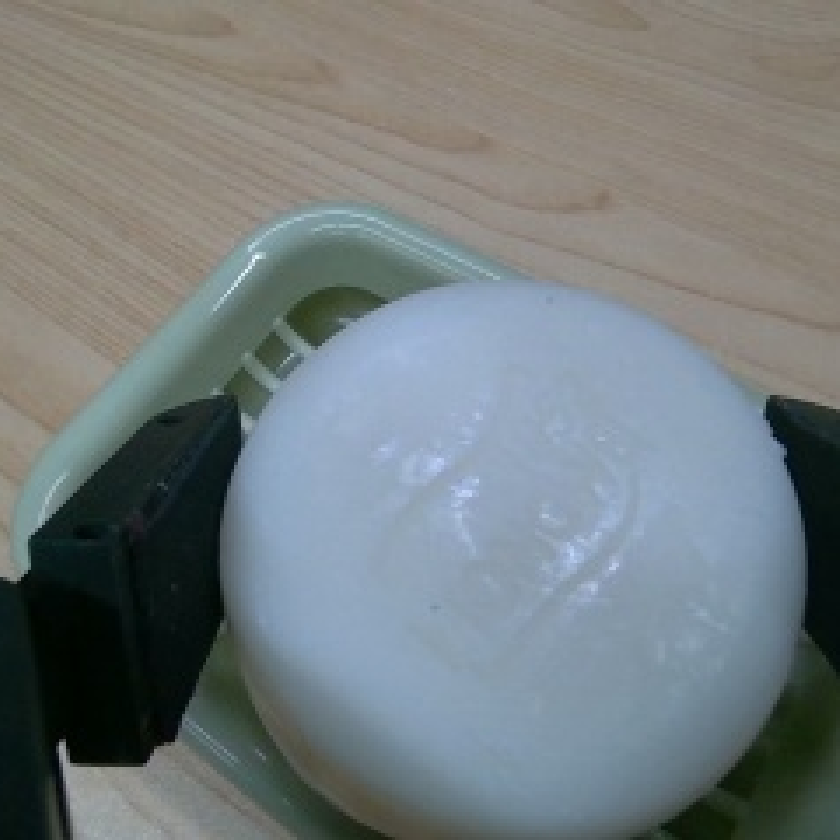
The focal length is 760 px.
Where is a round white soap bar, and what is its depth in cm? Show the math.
Location: (512, 533)
Edge pixels: (225, 560), (803, 560)
Apparent size = 803 − 225 = 578 px
Real size ≈ 6.0 cm
Distance from the camera = focal length × real size / apparent size = 760 × 6.0 / 578 = 7.9 cm
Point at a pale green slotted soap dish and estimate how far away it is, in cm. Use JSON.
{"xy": [337, 257], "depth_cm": 13.6}
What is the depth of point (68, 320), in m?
0.168
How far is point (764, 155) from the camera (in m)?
0.177
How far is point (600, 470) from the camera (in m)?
0.077
